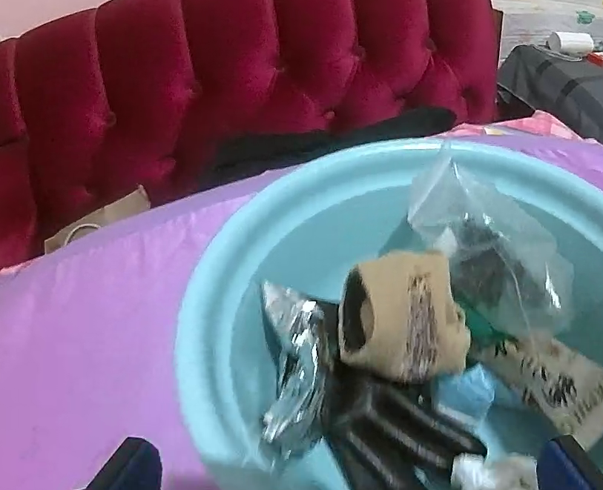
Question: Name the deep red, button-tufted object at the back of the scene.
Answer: It looks like a padded velvet headboard.

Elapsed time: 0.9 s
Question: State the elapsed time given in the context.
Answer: 0.9 s

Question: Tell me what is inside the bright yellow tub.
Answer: The tub is light blue, not yellow, and it holds a mix of wrappers, a clear plastic bag and a tan rolled item.

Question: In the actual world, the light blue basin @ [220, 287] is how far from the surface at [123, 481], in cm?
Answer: About 15.0 centimetres

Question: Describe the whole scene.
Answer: A round plastic tub holding assorted items, including crinkled wrappers and a clear plastic bag, sits on a purple surface. Behind it is a padded, buttoned backrest with dark cloth lying in front of it.

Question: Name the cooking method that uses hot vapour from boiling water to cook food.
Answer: Steaming

